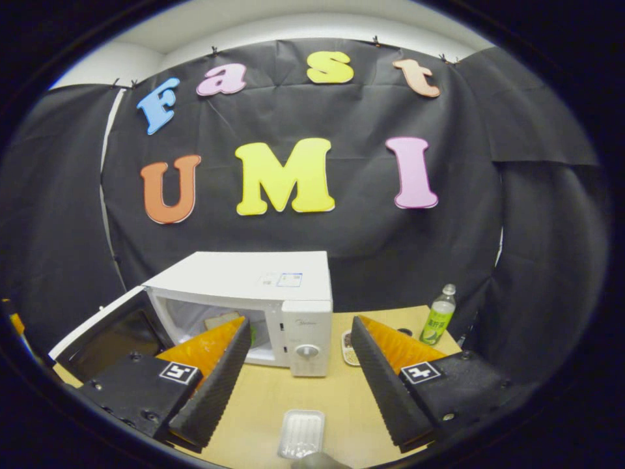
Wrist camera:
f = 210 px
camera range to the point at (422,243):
0.699 m
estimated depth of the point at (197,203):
0.713 m
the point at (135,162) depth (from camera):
0.662 m
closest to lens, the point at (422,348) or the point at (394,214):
the point at (422,348)
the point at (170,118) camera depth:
0.625 m
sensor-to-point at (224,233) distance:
0.740 m
